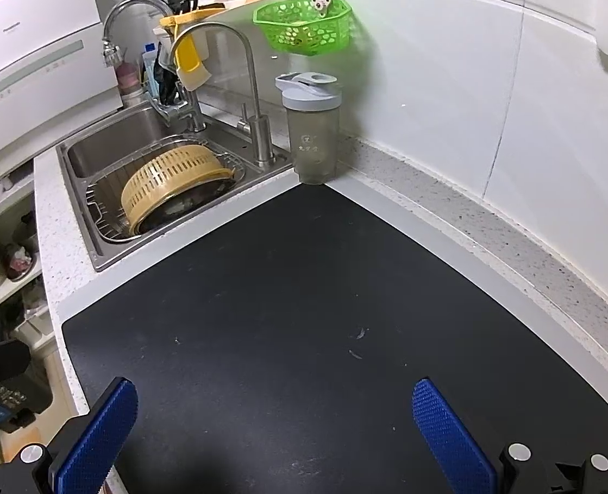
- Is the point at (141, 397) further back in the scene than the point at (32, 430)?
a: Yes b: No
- b: No
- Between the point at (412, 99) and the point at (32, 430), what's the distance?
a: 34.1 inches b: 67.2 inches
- b: 67.2 inches
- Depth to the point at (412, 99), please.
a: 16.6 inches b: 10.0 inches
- a: 16.6 inches
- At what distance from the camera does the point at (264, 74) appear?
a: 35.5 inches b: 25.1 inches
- b: 25.1 inches
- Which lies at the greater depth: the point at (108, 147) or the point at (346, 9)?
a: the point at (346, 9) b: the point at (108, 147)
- b: the point at (108, 147)
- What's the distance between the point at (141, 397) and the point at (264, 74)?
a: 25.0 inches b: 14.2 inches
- a: 25.0 inches
